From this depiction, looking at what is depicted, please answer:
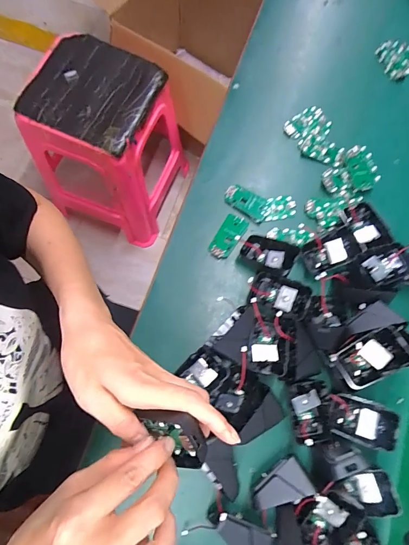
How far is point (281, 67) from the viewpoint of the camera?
20.82 inches

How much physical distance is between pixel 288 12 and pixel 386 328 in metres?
0.521

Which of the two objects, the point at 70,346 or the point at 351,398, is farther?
the point at 351,398

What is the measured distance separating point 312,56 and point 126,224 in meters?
0.735

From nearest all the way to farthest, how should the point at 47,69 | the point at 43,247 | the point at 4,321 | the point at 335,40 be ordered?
1. the point at 4,321
2. the point at 43,247
3. the point at 335,40
4. the point at 47,69

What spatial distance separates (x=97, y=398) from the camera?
0.242m

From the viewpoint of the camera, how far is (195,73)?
37.09 inches

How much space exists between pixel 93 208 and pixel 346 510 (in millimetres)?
998

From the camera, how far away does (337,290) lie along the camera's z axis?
426mm

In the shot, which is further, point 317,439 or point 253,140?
point 253,140

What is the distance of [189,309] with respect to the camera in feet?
1.385

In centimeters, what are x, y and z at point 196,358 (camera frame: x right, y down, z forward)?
(-1.0, 9.8, 38.1)

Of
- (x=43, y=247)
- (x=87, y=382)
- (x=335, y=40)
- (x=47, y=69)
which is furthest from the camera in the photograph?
(x=47, y=69)

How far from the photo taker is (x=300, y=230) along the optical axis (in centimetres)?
45.7

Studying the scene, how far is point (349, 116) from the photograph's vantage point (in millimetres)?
529

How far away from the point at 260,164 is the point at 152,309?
0.828 ft

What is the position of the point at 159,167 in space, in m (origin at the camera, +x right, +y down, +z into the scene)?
(-0.172, -0.406, 1.294)

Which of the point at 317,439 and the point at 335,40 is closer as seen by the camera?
the point at 317,439

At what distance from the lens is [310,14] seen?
1.833 ft

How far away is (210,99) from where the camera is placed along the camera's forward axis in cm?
98.9

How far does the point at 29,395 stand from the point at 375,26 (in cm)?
78.4

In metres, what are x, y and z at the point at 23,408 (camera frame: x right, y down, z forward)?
(-0.158, 0.118, 0.292)

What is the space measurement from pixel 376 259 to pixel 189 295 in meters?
0.235
